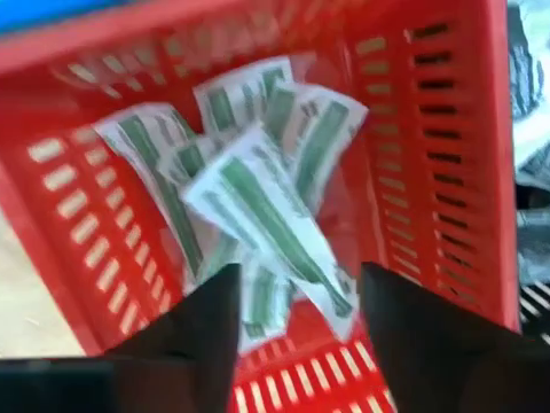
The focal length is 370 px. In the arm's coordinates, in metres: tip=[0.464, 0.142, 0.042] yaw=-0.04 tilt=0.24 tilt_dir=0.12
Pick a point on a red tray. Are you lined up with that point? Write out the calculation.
Red tray: pixel (8, 103)
Going straight down, the gripper lands at: (285, 257)
Error right in the picture ≈ -0.064 m
Error up in the picture ≈ 0.050 m
Picture right, in the arm's axes = (cos(yaw), sin(yaw)) = (cos(-0.04), sin(-0.04)) = (0.999, -0.040)
Picture up, in the arm's axes = (-sin(yaw), cos(yaw)) = (0.040, 0.999)
Move = error right × picture right + error up × picture up = -0.064 × (0.999, -0.040) + 0.050 × (0.040, 0.999) = (-0.062, 0.053) m
New position = tip + move = (0.464, 0.142) + (-0.062, 0.053) = (0.402, 0.195) m
Length of the move = √((-0.062)² + 0.053²) = 0.082 m
Lined up (within 0.02 m)? 0.082 ≥ 0.02, so no
